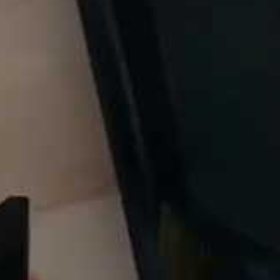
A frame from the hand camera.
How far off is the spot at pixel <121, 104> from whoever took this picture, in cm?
15.8 centimeters.
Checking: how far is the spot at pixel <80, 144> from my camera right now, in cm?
17.6 centimeters.
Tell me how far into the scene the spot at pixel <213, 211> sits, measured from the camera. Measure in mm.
183 millimeters.
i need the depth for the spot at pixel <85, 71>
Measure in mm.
173 millimeters.
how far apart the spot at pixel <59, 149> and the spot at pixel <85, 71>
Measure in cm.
2.6 centimeters.
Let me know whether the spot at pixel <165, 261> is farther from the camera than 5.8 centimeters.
Yes.
